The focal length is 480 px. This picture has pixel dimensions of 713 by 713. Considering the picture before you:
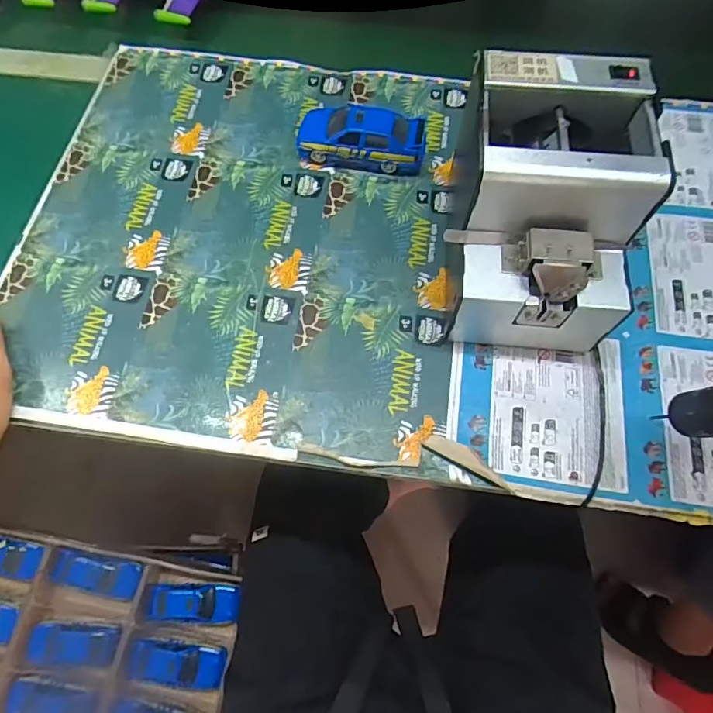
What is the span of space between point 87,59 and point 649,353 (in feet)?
2.278

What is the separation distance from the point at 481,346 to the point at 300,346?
161mm

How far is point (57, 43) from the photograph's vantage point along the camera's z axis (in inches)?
25.25

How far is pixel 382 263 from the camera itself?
0.461 meters

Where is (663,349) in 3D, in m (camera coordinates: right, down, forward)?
(0.272, -0.006, 0.426)

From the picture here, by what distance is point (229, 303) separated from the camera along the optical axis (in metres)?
0.444

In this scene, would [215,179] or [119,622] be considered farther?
[119,622]

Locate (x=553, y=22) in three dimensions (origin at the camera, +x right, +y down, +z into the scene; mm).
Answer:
(444, -752, 1083)

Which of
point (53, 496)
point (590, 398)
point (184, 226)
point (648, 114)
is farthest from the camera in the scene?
point (53, 496)

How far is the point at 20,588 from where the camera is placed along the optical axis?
70.5 centimetres

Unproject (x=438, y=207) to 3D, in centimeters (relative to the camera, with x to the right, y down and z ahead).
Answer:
(8.3, -15.2, 48.9)

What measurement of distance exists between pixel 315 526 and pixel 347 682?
1.044 feet

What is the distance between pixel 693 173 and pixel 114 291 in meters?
0.603

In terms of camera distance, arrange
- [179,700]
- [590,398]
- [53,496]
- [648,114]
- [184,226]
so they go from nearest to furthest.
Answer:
[648,114]
[590,398]
[184,226]
[179,700]
[53,496]

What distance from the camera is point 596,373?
0.415m

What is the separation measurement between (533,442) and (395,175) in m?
0.302

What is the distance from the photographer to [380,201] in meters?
0.491

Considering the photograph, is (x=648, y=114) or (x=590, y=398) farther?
(x=590, y=398)

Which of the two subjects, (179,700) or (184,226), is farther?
(179,700)

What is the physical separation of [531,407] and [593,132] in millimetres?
224

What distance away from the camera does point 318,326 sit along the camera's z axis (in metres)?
0.435

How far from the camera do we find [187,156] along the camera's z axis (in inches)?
20.25

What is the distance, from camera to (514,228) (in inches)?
14.43
